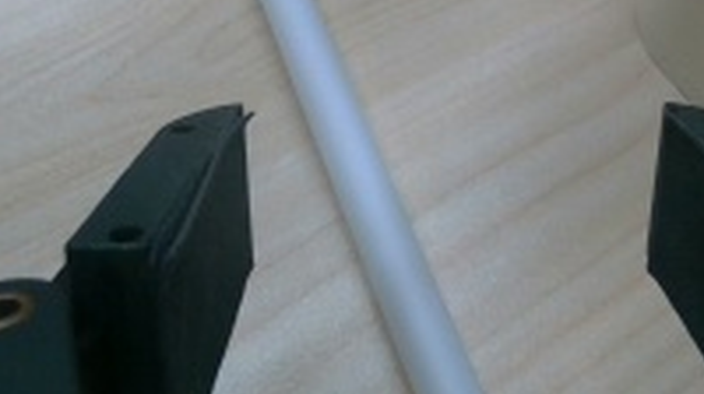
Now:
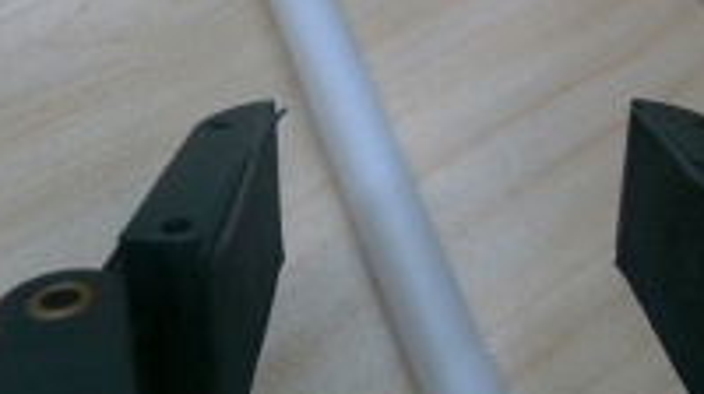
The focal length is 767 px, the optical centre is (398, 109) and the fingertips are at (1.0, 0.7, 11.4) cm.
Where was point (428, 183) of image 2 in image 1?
[420, 221]
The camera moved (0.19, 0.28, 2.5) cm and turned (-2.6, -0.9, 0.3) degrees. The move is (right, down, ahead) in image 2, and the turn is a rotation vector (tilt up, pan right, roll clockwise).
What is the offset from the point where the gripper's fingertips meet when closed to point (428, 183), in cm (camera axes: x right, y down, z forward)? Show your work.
Same point in image 1: (420, 221)
Lens distortion: small
Corrected for the turn = (420, 221) rotated by (2.6, 0.9, -0.3) degrees = (432, 186)
Shift in x = 432 - 428 = 4 px, too small to triangulate
Depth ~ 14.3 cm
Right of the camera = (x - centre x) * depth / focal length = (428 - 398) * 14.3 / 767 = 0.6 cm
Down from the camera = (y - centre y) * depth / focal length = (183 - 109) * 14.3 / 767 = 1.4 cm
From the fingertips = (right, down, depth) - fingertips = (0.6, 1.4, 14.3) - (1.0, 0.7, 11.4) = (-0.4, 0.7, 2.9) cm
If I closed now, would that point be between the fingertips? no
